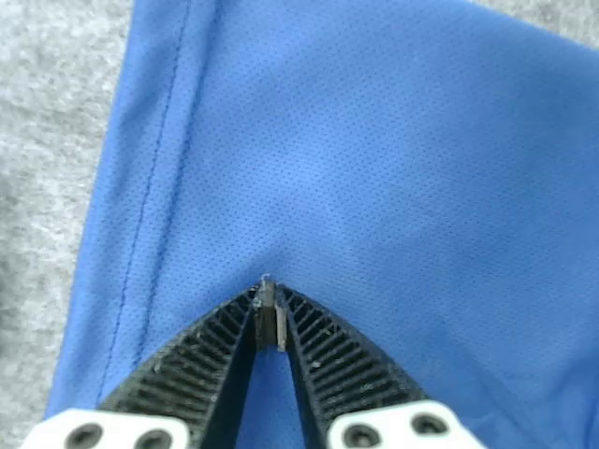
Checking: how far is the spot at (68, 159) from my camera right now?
0.119 meters

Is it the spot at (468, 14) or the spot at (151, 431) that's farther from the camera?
the spot at (468, 14)

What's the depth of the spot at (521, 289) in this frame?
0.122 meters

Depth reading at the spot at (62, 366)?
0.119 meters

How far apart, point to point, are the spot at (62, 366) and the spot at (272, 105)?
0.093 meters

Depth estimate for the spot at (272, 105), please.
0.114 meters

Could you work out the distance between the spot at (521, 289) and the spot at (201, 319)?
0.089 meters

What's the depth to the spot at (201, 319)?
0.103 meters

